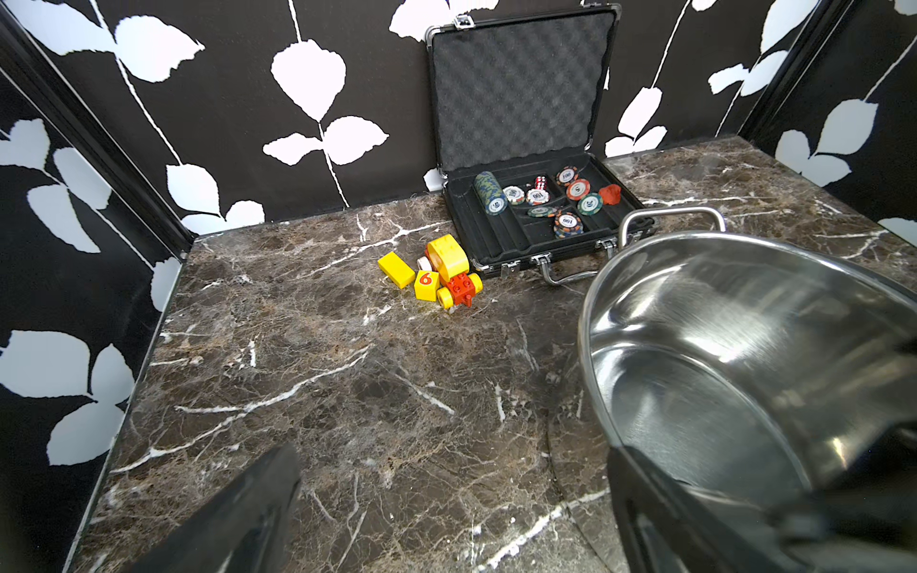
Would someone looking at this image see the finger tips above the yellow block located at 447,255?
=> No.
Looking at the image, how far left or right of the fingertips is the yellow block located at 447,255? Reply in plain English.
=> 5 millimetres left, more or less.
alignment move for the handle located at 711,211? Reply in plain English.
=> Needs 244 millimetres right and 4 millimetres up to point at the handle located at 711,211.
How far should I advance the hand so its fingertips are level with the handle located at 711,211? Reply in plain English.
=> 231 millimetres in the pointing direction.
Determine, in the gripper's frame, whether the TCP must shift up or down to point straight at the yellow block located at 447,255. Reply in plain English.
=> To aim directly at the yellow block located at 447,255, the end effector must shift, in its own frame, down.
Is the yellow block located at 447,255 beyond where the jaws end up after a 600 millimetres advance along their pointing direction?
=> no
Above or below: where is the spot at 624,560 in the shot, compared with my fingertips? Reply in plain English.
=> The spot at 624,560 appears below the fingertips in the shot.
